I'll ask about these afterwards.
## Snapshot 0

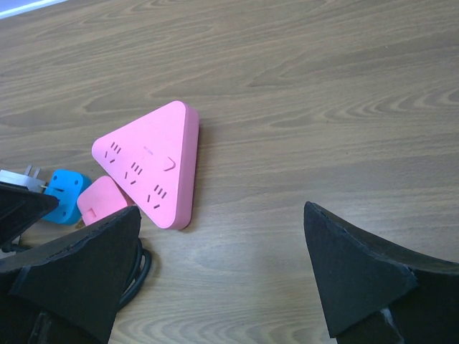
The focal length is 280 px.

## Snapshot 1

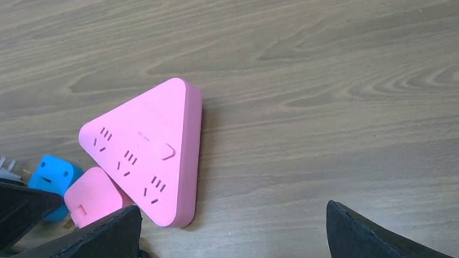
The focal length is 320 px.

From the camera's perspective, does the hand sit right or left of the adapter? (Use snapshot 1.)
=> right
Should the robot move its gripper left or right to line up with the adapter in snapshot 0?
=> left
